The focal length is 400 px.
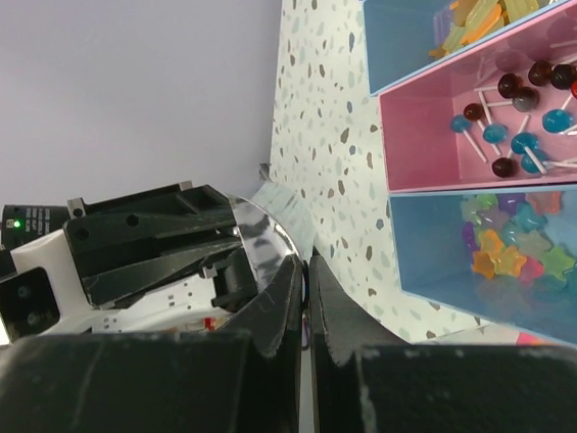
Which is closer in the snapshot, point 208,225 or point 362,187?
point 208,225

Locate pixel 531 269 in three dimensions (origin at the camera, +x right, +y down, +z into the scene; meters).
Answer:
(0.161, 0.035, 0.257)

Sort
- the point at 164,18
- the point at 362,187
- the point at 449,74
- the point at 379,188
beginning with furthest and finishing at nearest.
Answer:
the point at 164,18
the point at 362,187
the point at 379,188
the point at 449,74

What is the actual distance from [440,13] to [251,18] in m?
0.45

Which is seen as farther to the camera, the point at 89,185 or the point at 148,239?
the point at 89,185

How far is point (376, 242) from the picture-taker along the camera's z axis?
0.45 meters

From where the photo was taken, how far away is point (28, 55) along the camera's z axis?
608mm

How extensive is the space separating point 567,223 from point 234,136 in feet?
2.08

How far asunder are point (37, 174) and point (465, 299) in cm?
71.6

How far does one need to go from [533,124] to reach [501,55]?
60 mm

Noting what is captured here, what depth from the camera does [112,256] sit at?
27.4 centimetres

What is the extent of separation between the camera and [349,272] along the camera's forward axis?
0.53 metres

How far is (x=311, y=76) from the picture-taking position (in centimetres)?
56.7

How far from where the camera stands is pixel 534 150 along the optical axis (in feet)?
0.81

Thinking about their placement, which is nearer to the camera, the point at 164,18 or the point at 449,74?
the point at 449,74

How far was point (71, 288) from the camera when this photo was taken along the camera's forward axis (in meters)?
0.27

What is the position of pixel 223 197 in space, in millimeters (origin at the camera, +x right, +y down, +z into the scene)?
(-46, -14, 290)

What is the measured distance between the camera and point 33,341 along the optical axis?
0.04 meters

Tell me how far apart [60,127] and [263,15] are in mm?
385

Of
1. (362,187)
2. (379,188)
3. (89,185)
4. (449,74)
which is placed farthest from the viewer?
(89,185)

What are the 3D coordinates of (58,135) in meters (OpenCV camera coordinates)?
(-0.381, -0.135, 0.681)

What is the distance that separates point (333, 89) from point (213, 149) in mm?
343

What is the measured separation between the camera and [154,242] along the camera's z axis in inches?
11.03
